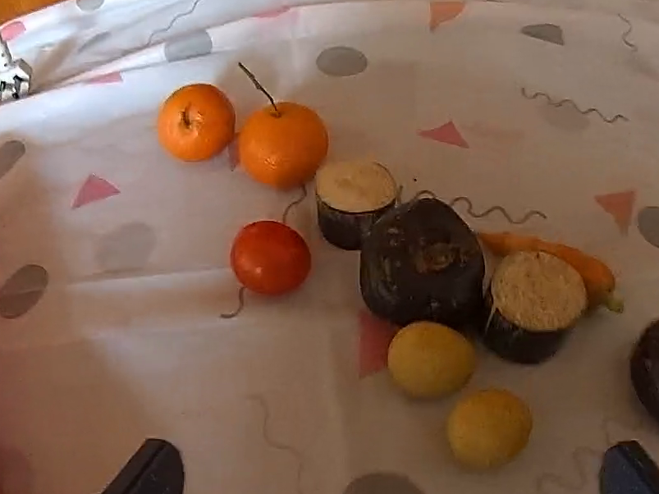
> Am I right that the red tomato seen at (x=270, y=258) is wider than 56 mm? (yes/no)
no
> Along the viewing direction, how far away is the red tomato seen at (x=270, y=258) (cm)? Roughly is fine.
It's 18 cm away.
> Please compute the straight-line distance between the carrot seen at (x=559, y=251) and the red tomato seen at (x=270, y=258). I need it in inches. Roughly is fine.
About 4 in.
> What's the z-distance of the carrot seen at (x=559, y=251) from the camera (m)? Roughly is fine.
0.19 m or so.
